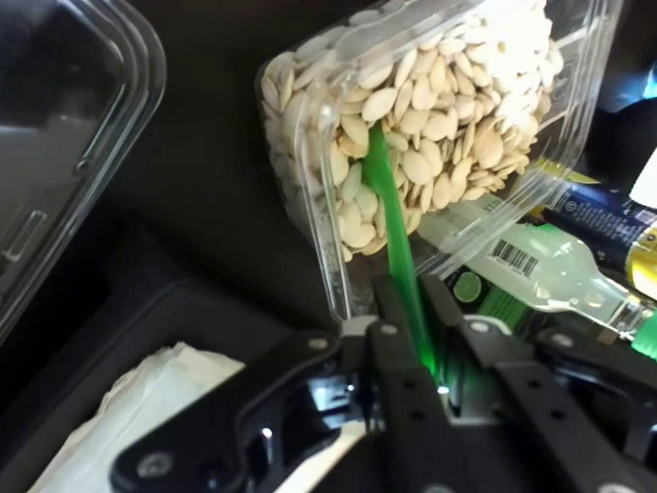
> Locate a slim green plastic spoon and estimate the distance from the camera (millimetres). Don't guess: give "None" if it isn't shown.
(398,240), 175 millimeters
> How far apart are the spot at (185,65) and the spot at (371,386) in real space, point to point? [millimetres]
144 millimeters.
